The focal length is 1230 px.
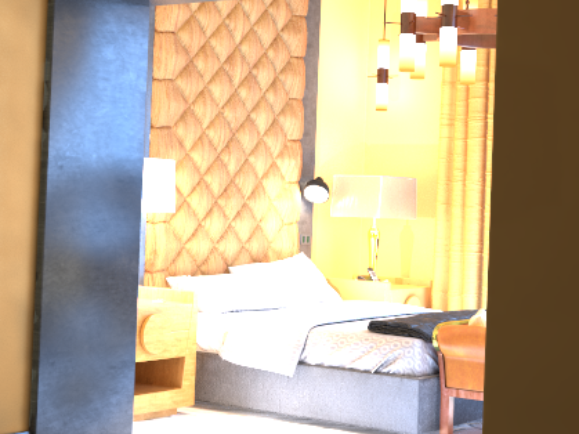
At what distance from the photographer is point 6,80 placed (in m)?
5.19

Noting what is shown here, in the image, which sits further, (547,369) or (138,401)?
(138,401)

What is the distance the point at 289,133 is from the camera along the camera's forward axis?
8.57m

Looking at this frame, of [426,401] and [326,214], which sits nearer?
[426,401]

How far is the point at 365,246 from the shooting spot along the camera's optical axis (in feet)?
30.9

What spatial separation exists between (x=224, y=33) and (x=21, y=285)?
3.13 meters

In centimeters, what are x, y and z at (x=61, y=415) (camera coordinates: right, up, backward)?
(-99, -86, -545)

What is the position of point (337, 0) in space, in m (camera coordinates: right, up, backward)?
(0.36, 1.61, -9.10)

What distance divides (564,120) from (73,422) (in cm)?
304

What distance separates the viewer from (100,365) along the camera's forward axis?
18.4 feet

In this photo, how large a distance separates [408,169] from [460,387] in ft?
10.4

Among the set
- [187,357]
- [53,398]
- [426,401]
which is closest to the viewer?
[53,398]

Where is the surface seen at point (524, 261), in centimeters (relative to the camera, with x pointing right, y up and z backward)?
(64, -12, -333)

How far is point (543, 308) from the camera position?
10.8ft

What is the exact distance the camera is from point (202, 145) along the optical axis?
25.7 feet

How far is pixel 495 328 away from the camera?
11.1 ft

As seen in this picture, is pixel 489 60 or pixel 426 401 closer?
pixel 426 401

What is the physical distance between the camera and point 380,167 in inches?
368

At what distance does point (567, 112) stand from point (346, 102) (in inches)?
237

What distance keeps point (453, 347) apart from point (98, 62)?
2.29 metres

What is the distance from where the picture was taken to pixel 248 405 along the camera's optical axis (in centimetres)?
692

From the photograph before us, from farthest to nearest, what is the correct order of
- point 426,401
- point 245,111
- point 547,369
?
point 245,111 → point 426,401 → point 547,369

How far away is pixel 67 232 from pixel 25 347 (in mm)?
521
